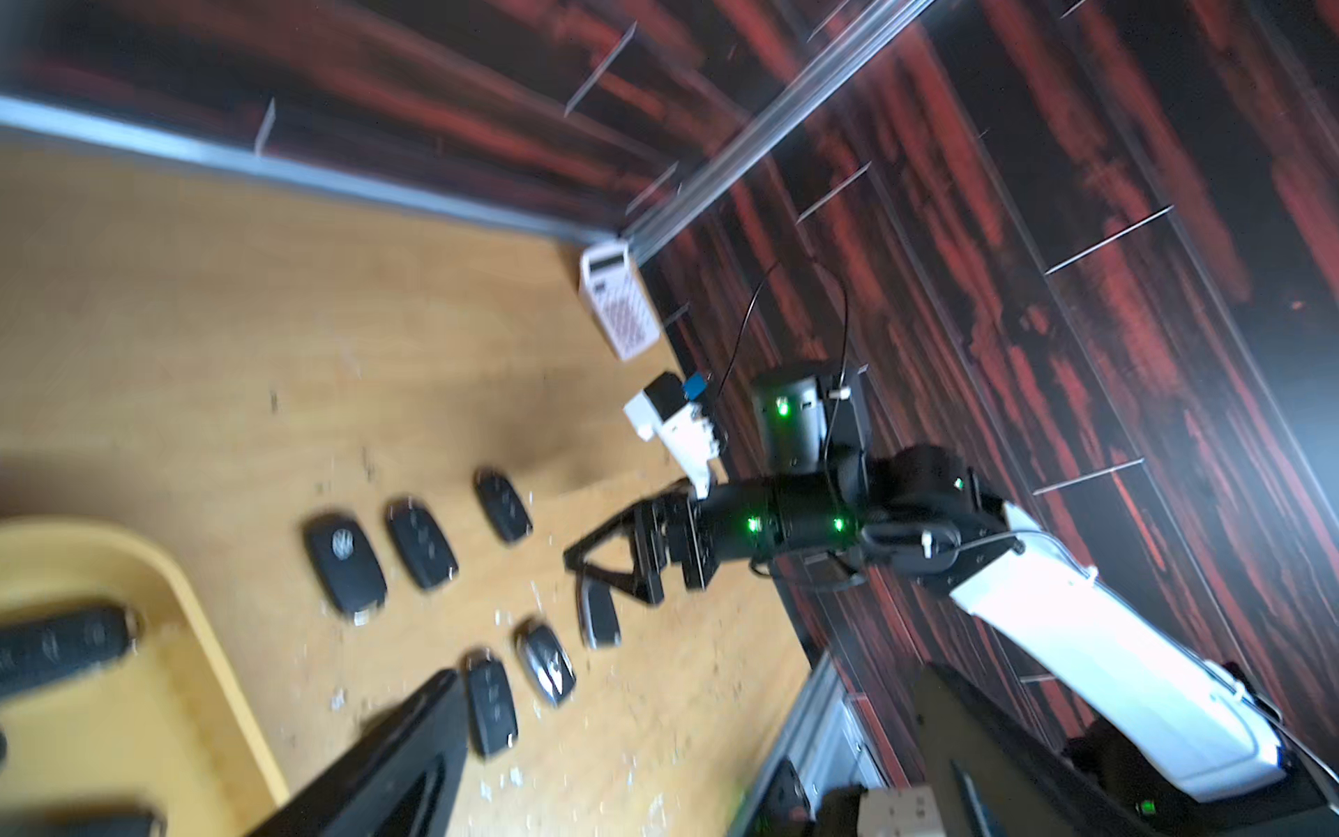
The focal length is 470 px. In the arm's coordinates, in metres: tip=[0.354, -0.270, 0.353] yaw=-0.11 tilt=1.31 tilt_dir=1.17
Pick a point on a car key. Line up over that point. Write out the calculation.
Car key: pixel (499, 498)
Going straight down, the gripper lands at: (276, 794)
Gap right in the picture ≈ 0.081 m
Gap up in the picture ≈ 0.216 m
Picture right, in the arm's axes = (cos(yaw), sin(yaw)) = (cos(-0.11), sin(-0.11)) = (0.994, -0.110)
Picture up, in the arm's axes = (-sin(yaw), cos(yaw)) = (0.110, 0.994)
Move = gap right · picture right + gap up · picture up = 0.081 · (0.994, -0.110) + 0.216 · (0.110, 0.994) = (0.104, 0.206) m
Goal = tip + move = (0.354, -0.270) + (0.104, 0.206) = (0.458, -0.064) m
Distance to move = √(0.104² + 0.206²) = 0.231 m
Already lined up (within 0.02 m)? 0.231 ≥ 0.02, so no
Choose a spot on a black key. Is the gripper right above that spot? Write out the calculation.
Black key: pixel (415, 533)
Going straight down, the gripper lands at: (276, 794)
Gap right in the picture ≈ 0.024 m
Gap up in the picture ≈ 0.160 m
Picture right, in the arm's axes = (cos(yaw), sin(yaw)) = (cos(-0.11), sin(-0.11)) = (0.994, -0.110)
Picture up, in the arm's axes = (-sin(yaw), cos(yaw)) = (0.110, 0.994)
Move = gap right · picture right + gap up · picture up = 0.024 · (0.994, -0.110) + 0.160 · (0.110, 0.994) = (0.041, 0.156) m
Goal = tip + move = (0.354, -0.270) + (0.041, 0.156) = (0.395, -0.114) m
Distance to move = √(0.041² + 0.156²) = 0.161 m
Lined up (within 0.02 m)? 0.161 ≥ 0.02, so no
